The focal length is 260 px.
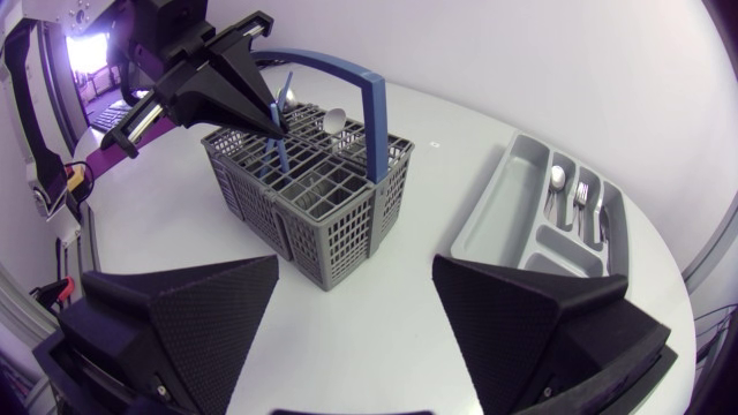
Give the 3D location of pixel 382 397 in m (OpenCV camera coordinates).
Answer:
(0.022, 0.186, 0.187)

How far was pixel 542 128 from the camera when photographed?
0.556 metres

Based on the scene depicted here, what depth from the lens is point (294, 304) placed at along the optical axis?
25.8 centimetres

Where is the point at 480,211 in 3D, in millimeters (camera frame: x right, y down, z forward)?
(155, 22, 309)

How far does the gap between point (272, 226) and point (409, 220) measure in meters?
0.183

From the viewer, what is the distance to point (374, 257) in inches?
12.09

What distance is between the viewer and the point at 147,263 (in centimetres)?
27.4

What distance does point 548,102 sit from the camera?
510mm

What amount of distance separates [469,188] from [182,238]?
452mm

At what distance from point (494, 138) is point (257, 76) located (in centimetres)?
53.6

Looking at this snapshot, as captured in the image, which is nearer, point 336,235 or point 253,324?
point 253,324

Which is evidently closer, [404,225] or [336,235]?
[336,235]

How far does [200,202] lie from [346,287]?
0.274 metres

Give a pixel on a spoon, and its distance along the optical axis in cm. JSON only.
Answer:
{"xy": [334, 118], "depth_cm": 28.1}

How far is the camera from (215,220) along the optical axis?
1.121 ft

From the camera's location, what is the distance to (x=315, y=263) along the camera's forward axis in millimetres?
237

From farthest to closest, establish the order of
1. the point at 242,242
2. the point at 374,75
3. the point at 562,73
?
the point at 562,73, the point at 242,242, the point at 374,75

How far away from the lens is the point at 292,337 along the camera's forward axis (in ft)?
0.756
